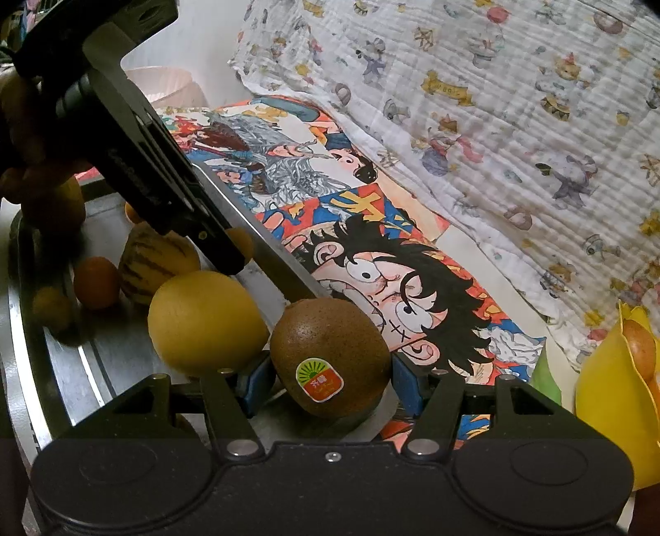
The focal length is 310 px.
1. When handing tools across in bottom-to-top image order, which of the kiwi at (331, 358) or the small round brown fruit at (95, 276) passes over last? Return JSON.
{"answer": "the small round brown fruit"}
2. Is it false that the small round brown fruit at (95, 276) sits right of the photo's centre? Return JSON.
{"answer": "yes"}
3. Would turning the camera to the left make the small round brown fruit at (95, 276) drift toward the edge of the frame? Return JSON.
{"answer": "no"}
